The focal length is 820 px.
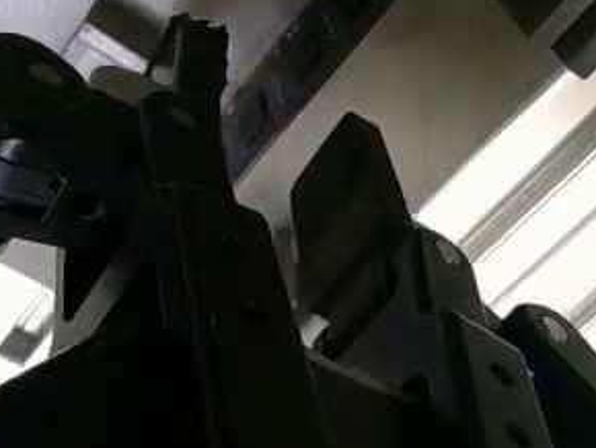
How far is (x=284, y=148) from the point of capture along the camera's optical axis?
183mm

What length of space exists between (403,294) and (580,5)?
0.07 metres

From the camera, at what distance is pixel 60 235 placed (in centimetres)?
10.3

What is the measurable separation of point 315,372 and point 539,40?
0.294 ft

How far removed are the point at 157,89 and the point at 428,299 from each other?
0.164 ft

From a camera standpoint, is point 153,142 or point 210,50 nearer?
point 153,142

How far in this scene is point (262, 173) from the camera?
0.611 ft

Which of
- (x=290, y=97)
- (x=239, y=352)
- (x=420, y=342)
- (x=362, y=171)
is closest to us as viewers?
(x=239, y=352)

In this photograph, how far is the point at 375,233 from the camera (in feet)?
0.40

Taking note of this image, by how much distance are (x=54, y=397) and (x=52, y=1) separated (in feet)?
0.36

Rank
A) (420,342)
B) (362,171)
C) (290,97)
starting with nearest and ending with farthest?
(420,342) → (362,171) → (290,97)

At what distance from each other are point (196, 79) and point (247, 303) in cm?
5.7

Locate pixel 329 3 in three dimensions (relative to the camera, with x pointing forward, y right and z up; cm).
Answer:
(15.7, 0.6, 4.3)

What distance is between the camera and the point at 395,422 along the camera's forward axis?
0.289 ft

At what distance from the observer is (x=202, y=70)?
0.429ft

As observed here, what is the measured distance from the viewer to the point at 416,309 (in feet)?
0.36

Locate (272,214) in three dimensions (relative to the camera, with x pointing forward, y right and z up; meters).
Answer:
(0.192, -0.006, 0.002)

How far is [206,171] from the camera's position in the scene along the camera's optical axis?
108mm

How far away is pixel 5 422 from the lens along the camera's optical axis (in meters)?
0.07

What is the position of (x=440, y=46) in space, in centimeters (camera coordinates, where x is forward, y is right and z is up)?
(17.2, 3.0, 3.8)

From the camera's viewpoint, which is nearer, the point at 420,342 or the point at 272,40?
the point at 420,342

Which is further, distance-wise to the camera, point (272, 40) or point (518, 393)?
point (272, 40)

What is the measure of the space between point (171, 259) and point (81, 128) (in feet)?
0.10
